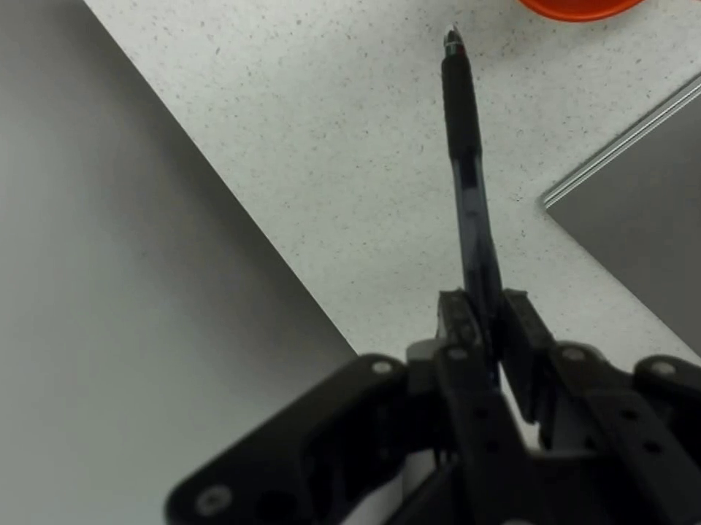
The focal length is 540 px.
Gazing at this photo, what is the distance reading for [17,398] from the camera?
0.38 meters

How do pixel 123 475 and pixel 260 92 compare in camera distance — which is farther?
pixel 123 475

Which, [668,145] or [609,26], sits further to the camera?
[668,145]

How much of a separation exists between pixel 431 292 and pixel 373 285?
0.157 feet

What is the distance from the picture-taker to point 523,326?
0.14m

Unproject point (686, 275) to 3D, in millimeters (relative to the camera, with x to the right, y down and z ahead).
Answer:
(247, 9, 379)

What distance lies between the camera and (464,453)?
8.6 centimetres

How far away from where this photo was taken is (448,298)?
0.526 ft

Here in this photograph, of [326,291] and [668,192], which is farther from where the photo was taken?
[326,291]

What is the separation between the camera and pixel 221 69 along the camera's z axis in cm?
34.4

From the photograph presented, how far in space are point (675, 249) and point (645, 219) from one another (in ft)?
0.12

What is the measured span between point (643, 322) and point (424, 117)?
25.9 centimetres

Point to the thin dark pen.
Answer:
[463, 121]

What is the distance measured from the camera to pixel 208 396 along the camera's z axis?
19.25 inches

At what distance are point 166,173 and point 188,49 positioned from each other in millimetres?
111

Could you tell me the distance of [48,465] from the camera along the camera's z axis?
1.268ft

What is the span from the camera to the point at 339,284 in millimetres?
441

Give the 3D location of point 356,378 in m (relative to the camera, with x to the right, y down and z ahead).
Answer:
(0.001, 0.025, 0.117)
